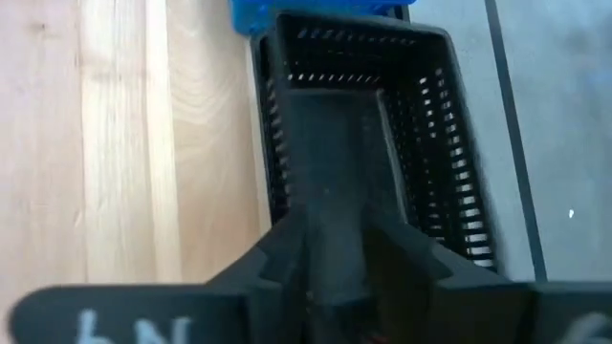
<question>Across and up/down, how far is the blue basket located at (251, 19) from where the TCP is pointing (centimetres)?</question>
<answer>4.3 left, then 7.6 up</answer>
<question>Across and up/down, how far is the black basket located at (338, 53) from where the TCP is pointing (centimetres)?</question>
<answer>1.0 right, then 5.7 up</answer>
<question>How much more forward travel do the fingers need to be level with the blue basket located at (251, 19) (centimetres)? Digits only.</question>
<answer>11.1</answer>
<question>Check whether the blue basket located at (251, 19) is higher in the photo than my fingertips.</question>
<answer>Yes</answer>
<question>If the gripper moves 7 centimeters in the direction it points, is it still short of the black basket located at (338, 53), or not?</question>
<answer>Yes</answer>
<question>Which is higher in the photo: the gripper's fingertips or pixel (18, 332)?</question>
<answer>The gripper's fingertips</answer>
